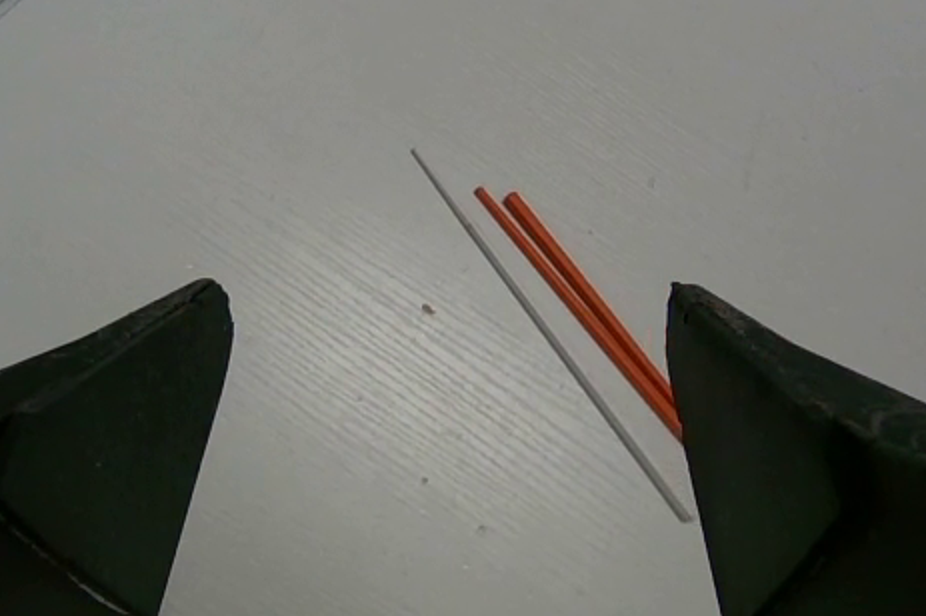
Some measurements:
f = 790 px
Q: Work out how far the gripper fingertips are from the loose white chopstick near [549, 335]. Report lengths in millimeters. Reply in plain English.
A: The distance separating the loose white chopstick near [549, 335] from the fingertips is 255 millimeters.
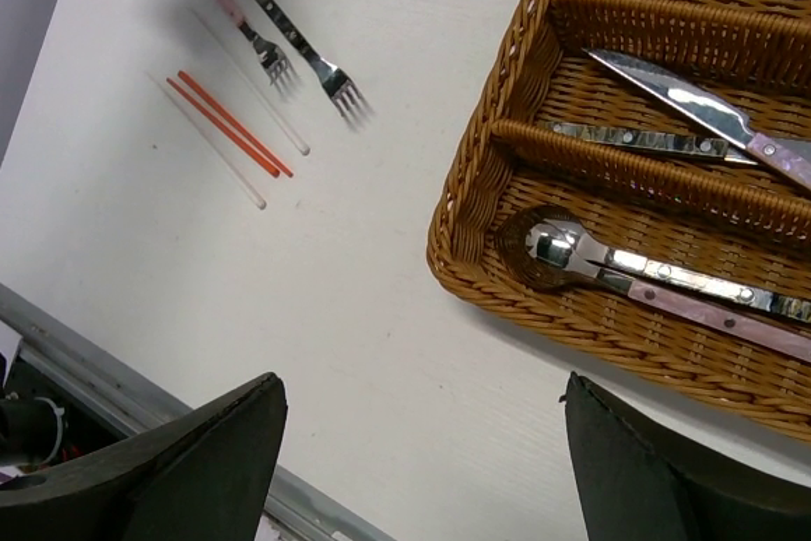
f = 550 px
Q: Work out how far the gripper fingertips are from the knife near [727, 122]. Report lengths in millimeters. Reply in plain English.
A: The distance separating the knife near [727, 122] from the fingertips is 282 millimeters.
